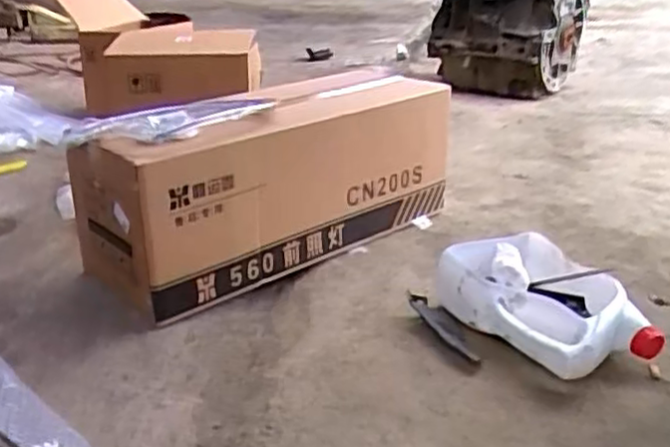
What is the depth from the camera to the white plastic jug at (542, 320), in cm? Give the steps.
Edges: (447, 247), (649, 359)
Real span parallel to the image plane ≈ 35.5 cm
Span in pixels = √((649 - 447)² + (359 - 247)²) = 231 px
Focal length ≈ 700 px
Distance from the camera = focal length × real span / span in pixels = 700 × 35.5 / 231 = 107.6 cm
